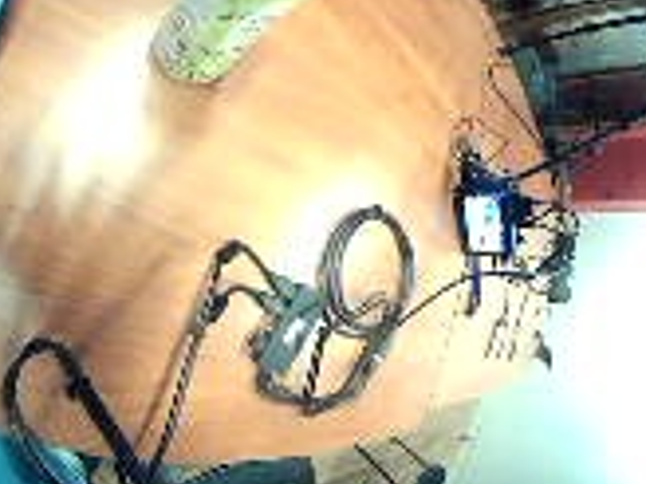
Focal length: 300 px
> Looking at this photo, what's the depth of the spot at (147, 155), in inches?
about 7.8 inches
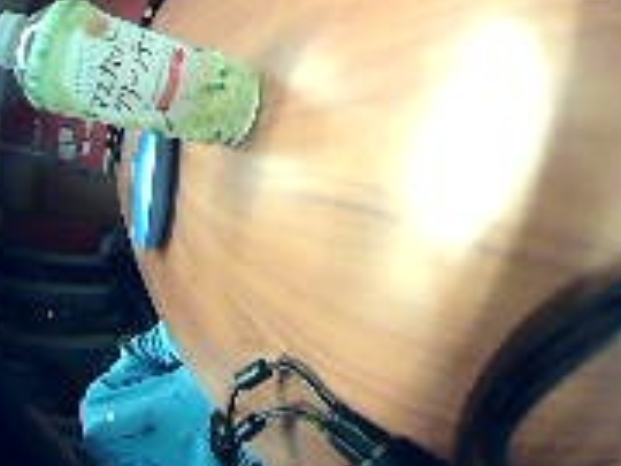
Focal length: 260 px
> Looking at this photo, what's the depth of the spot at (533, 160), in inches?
about 2.3 inches
